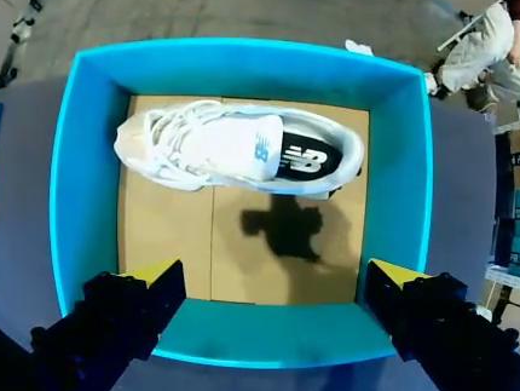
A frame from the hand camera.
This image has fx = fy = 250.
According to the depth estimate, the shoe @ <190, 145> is 9.4 in from the camera.
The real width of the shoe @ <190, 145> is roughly 3.1 in.
